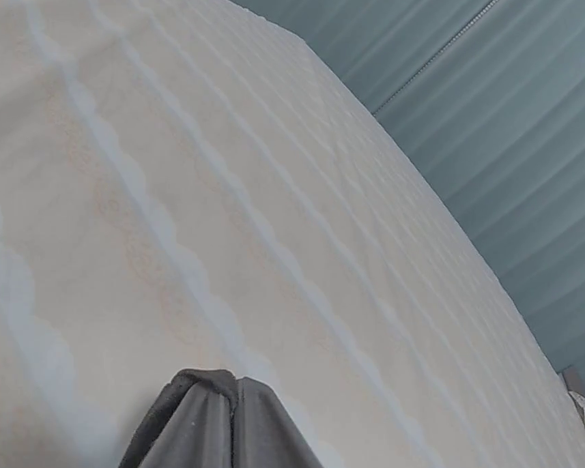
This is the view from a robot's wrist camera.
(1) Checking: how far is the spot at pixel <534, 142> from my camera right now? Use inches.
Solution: 44.2 in from the camera.
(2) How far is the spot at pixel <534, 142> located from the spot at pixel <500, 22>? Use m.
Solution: Somewhere around 0.428 m.
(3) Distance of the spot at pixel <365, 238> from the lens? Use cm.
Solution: The camera is 35.1 cm from the spot at pixel <365, 238>.
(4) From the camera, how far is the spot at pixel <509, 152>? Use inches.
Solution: Maybe 45.9 in.
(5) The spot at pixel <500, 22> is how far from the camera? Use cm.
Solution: I'd estimate 104.8 cm.
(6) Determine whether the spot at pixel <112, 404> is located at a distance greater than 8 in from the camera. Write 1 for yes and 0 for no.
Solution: 0
